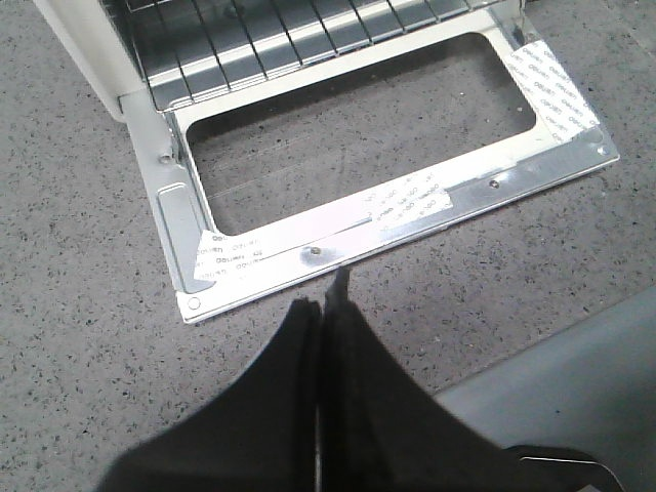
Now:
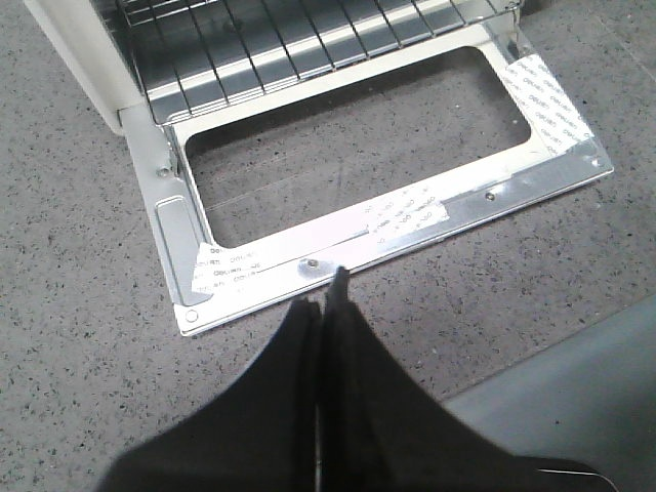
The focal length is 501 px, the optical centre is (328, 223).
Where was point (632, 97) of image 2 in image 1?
[639, 85]
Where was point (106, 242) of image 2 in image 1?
[107, 229]
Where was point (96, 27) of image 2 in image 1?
[97, 12]
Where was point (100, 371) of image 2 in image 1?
[103, 358]
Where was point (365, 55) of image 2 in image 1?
[368, 41]
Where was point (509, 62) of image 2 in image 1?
[515, 48]
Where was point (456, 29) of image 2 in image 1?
[461, 14]
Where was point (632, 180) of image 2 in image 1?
[638, 169]
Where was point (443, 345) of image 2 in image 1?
[446, 334]
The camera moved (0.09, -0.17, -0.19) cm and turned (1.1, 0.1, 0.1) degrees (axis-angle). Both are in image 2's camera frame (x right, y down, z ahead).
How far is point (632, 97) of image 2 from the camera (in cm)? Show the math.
In image 1: (639, 85)
Lens distortion: small
With the camera's turn undone = (639, 85) rotated by (-1.1, -0.1, -0.1) degrees = (636, 95)
Shift in x = 636 - 632 = 4 px, too small to triangulate
Depth by eye ≈ 38.7 cm
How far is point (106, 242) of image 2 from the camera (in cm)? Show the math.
In image 1: (107, 229)
Lens distortion: small
With the camera's turn undone = (107, 229) rotated by (-1.1, -0.1, -0.1) degrees = (106, 239)
Shift in y = 239 - 242 = -3 px, too small to triangulate
Depth by eye ≈ 34.7 cm
